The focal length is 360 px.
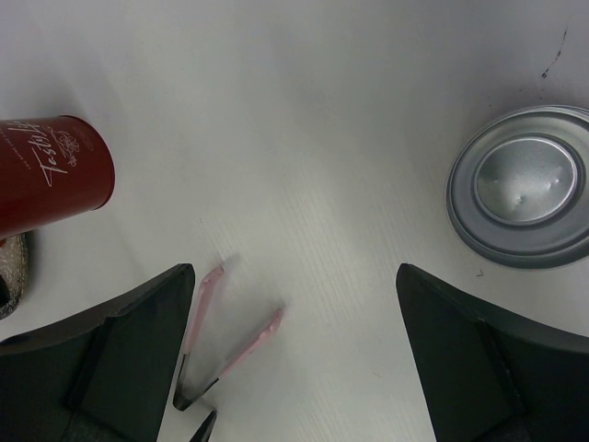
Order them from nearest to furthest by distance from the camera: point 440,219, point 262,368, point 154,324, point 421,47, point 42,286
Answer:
point 154,324 → point 421,47 → point 440,219 → point 262,368 → point 42,286

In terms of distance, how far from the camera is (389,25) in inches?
8.14

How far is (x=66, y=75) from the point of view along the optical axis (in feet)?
0.974

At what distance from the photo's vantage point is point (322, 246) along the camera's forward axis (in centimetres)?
26.6

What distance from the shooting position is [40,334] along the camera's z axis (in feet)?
0.257

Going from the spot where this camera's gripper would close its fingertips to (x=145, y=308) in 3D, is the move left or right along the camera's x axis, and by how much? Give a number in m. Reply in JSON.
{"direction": "left", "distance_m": 0.042}

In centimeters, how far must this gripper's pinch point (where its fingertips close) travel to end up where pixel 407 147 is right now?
12.3

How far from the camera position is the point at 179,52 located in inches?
10.10

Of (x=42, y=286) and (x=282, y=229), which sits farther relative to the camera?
(x=42, y=286)

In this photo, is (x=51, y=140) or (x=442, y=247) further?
(x=51, y=140)

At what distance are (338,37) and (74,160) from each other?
21.8 centimetres

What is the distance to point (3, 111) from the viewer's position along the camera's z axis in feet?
1.099

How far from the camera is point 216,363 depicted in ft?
1.130

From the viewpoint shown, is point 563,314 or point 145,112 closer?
point 563,314

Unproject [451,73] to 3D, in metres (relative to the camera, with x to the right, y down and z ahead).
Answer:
(0.087, -0.087, 0.204)

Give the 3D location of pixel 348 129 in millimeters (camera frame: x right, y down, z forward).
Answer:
(32, -62, 234)

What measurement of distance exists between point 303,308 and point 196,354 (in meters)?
0.133

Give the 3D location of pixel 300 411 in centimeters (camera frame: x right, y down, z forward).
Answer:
(0.2, 17.0, 32.7)

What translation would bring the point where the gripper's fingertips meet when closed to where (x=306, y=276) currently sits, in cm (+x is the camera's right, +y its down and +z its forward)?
(0.8, 2.1, 13.0)

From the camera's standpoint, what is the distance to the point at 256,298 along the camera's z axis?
0.303 metres

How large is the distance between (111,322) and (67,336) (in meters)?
0.011

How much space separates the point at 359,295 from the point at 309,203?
78 mm

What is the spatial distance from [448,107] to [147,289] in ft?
0.620

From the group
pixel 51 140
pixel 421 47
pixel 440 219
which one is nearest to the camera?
pixel 421 47

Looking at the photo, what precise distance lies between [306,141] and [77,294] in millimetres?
308

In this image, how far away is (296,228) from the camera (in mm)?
269

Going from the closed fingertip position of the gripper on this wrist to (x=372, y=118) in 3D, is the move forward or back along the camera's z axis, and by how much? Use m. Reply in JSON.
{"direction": "forward", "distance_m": 0.077}
